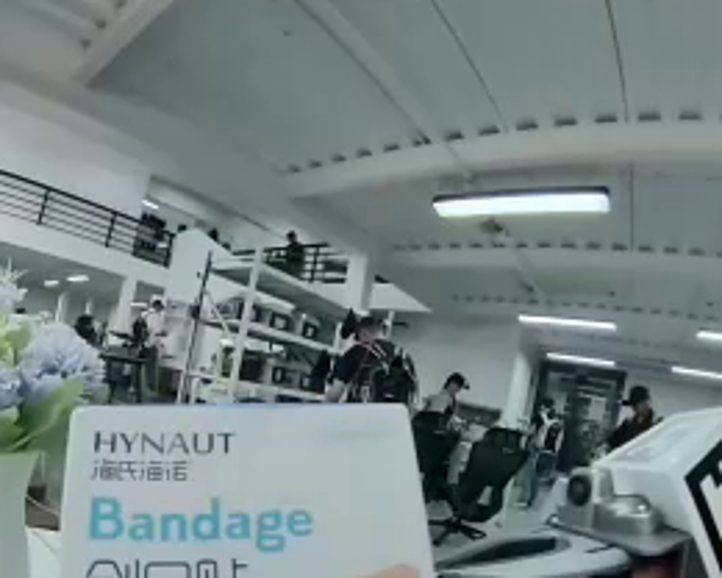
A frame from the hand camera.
front-most of the spot at (298, 131), the spot at (420, 245): the spot at (298, 131)
the spot at (492, 490) distance from viewpoint: 3.26 m
distance camera to the spot at (387, 259): 5.27 m
camera range to the spot at (184, 43): 2.21 m
farther item, the spot at (245, 170) vs the spot at (623, 354): the spot at (623, 354)
